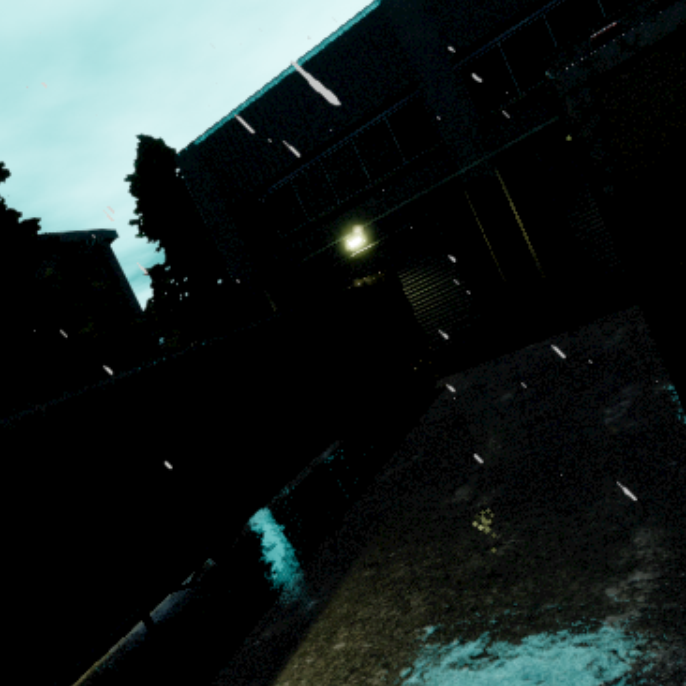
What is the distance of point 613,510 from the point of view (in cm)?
621

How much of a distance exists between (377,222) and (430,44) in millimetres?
4750

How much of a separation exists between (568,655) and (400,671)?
1468 millimetres

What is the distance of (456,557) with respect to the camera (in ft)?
22.0

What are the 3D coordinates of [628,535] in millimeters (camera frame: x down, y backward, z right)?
(1823, -5647, 2681)

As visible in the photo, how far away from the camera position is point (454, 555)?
676 centimetres

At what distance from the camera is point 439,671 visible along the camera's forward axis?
485 centimetres

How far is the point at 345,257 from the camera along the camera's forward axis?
1882cm

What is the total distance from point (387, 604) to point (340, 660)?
2.92ft

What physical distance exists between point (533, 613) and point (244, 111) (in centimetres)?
1755

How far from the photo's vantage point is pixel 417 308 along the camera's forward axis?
735 inches

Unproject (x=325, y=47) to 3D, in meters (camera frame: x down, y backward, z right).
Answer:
(-8.33, -17.75, -0.55)

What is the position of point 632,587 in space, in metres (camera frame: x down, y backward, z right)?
(2.01, -4.87, 2.36)

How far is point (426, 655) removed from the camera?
5.16m

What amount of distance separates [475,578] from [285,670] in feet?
7.11

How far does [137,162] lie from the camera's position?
2267 centimetres

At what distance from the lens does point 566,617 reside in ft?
15.9

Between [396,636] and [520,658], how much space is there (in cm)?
142
